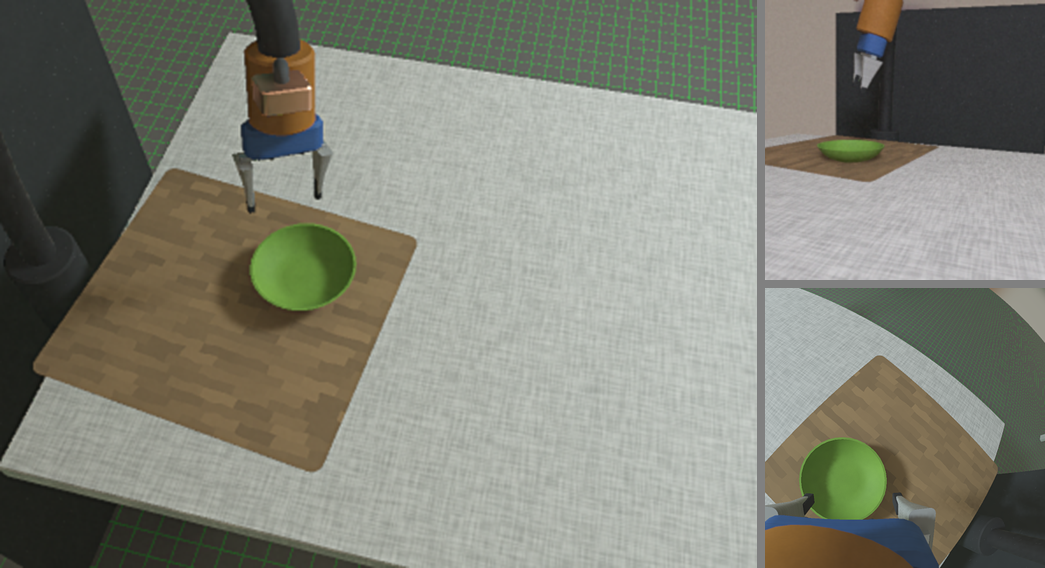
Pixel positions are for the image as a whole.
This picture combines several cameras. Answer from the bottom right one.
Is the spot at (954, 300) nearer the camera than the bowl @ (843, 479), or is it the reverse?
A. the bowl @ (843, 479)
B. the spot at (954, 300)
A
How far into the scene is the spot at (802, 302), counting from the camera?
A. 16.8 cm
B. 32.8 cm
B
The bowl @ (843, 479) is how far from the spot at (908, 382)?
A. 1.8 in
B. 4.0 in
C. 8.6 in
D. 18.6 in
C
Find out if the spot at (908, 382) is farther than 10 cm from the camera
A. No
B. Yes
B
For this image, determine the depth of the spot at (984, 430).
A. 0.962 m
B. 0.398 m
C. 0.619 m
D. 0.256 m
B
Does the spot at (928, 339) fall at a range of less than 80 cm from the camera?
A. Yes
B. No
B
